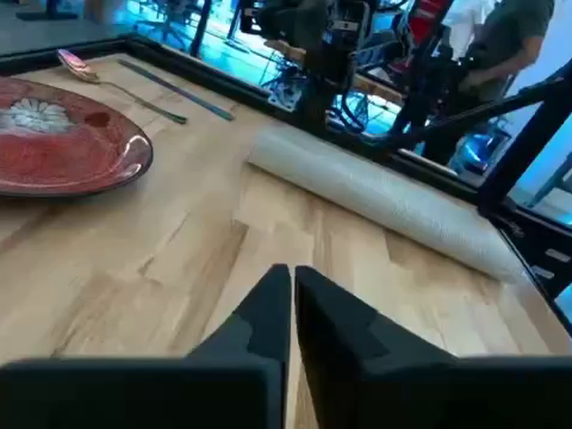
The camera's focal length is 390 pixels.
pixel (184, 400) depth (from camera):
3.5 centimetres
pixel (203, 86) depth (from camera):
73.5 centimetres
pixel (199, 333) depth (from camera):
27.7 centimetres
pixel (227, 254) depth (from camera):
35.6 centimetres
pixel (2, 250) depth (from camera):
25.0 centimetres
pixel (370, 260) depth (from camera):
43.6 centimetres
